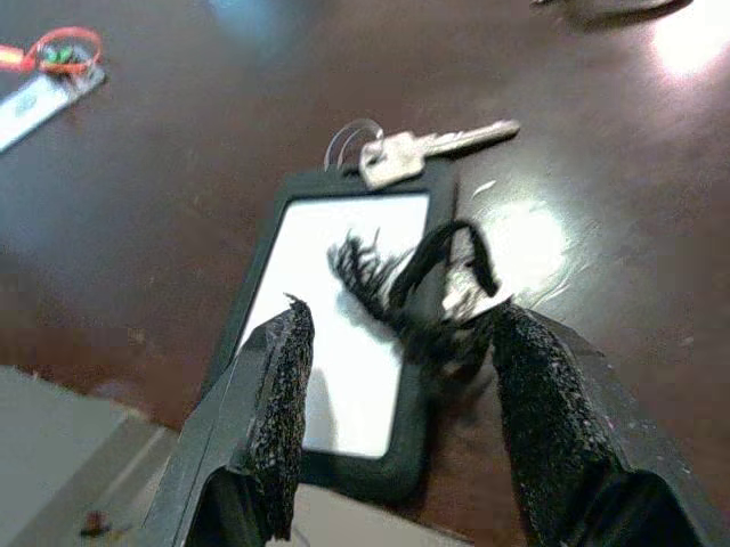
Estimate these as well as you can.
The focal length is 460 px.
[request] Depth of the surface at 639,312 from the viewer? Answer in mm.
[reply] 116 millimetres
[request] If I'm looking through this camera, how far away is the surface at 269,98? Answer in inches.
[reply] 8.5 inches
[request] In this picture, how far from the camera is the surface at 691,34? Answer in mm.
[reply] 163 millimetres
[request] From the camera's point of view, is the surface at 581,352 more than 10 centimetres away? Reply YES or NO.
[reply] NO
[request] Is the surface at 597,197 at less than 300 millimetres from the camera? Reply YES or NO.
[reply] YES
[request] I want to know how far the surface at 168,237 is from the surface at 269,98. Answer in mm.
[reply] 82 millimetres
